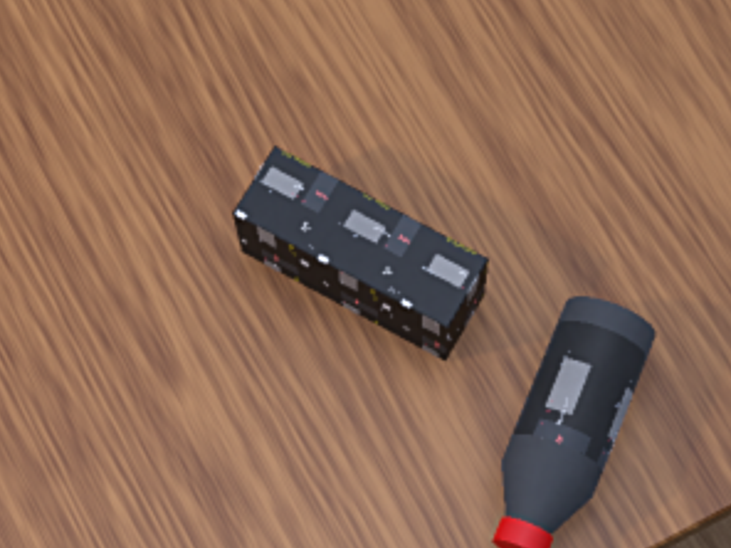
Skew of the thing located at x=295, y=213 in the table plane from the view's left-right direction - 30°
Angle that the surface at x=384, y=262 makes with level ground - 0°
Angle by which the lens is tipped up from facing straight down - 20°
